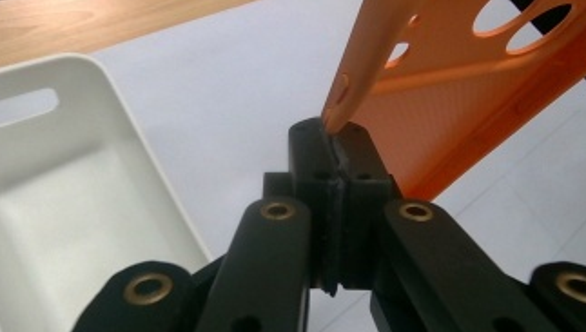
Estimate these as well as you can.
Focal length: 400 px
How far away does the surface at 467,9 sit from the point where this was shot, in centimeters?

10

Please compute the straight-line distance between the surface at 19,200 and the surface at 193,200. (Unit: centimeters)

12

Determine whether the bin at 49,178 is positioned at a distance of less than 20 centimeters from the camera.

No

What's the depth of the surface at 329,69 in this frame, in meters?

0.41

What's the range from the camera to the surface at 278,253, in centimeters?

7

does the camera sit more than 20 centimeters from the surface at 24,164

Yes

